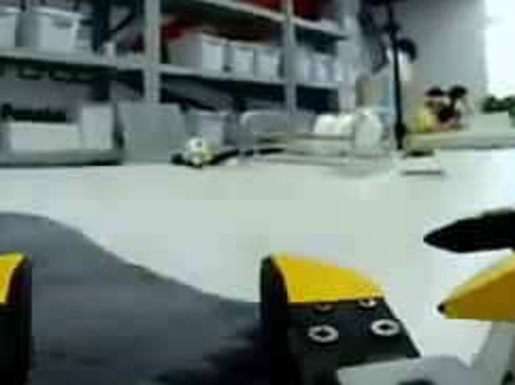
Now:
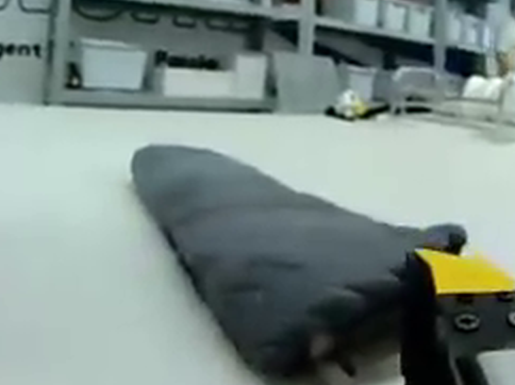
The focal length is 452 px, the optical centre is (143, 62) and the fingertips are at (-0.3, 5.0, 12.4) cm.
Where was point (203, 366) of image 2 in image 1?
out of view
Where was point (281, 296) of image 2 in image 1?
out of view
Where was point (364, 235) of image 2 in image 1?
[188, 311]
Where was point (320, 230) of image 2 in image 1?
[137, 309]
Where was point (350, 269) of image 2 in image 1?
[165, 357]
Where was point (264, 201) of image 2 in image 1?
[84, 275]
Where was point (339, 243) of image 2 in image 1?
[158, 322]
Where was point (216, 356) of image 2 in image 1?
out of view
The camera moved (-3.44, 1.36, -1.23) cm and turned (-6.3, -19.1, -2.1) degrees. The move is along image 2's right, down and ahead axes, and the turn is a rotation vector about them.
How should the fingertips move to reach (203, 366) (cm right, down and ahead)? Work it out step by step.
Same point in image 1: out of view, so can't triangulate
Depth ≈ 17.1 cm
Right of the camera ≈ 2.7 cm
Down from the camera ≈ 13.9 cm
From the fingertips = (right, down, depth) - fingertips = (2.7, 13.9, 17.1) - (-0.3, 5.0, 12.4) = (3.0, 8.9, 4.7) cm
Would closing now pinch that exact spot? no
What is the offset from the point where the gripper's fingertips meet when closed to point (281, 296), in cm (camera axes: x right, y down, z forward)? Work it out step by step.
Same point in image 1: out of view, so can't triangulate
Depth ≈ 18.0 cm
Right of the camera ≈ 6.4 cm
Down from the camera ≈ 10.7 cm
From the fingertips = (right, down, depth) - fingertips = (6.4, 10.7, 18.0) - (-0.3, 5.0, 12.4) = (6.7, 5.7, 5.6) cm
Would closing now pinch that exact spot? no
